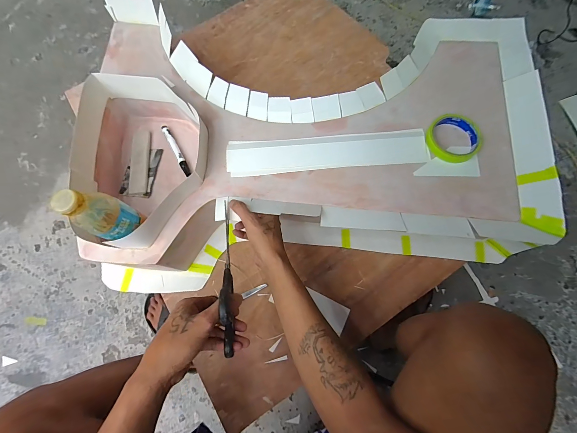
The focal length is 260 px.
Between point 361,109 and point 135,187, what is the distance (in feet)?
1.622

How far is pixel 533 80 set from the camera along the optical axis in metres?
0.484

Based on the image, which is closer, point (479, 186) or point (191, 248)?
point (479, 186)

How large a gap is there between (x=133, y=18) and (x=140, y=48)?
0.078 m

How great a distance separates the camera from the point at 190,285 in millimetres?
560

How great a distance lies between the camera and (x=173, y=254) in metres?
0.484

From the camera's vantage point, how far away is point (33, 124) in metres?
1.026

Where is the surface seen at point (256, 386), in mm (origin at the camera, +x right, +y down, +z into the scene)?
(-62, 320, 495)

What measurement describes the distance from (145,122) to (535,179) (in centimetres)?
79.6

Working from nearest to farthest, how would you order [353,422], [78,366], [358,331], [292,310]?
[353,422] < [292,310] < [358,331] < [78,366]

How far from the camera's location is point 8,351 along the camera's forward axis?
76.3 cm

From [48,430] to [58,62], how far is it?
4.645 feet

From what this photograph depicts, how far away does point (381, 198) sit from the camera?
18.14 inches

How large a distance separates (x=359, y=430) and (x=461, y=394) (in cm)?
12.2

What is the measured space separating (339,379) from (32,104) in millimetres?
1477

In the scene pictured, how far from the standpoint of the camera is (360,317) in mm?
528

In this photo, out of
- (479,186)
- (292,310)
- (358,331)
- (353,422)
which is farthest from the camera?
(358,331)

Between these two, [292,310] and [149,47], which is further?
[149,47]

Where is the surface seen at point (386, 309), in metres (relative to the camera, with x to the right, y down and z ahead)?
(0.198, 0.189, 0.532)

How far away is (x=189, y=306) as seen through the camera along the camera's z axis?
33.9cm

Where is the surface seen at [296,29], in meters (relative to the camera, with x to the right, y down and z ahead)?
(0.023, -0.548, 0.773)

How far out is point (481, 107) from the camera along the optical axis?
492 mm

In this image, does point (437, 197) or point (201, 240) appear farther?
point (201, 240)
